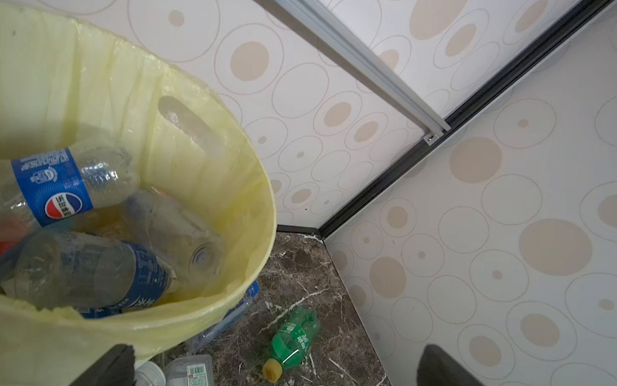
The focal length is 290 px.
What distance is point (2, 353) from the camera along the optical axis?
0.107 m

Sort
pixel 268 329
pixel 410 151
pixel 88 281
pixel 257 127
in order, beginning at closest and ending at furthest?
pixel 88 281 → pixel 257 127 → pixel 268 329 → pixel 410 151

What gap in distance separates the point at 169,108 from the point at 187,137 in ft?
0.117

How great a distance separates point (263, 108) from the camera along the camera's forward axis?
0.489m

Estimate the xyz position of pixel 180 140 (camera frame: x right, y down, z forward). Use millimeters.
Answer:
(-156, -59, 330)

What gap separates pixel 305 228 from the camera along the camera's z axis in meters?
0.893

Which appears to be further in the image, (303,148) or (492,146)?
(492,146)

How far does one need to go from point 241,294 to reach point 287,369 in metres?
0.412

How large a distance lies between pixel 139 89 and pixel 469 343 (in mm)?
792

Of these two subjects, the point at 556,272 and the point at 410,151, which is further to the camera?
the point at 410,151

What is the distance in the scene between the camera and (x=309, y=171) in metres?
0.693

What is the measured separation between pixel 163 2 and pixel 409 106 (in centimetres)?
47.1

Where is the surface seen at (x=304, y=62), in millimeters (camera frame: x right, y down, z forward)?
(-10, -192, 455)

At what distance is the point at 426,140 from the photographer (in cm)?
77.6

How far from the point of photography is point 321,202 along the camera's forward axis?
834 millimetres

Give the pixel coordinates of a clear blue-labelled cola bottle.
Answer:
(47, 190)

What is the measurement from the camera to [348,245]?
91.1 cm

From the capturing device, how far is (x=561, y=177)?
63.3 cm
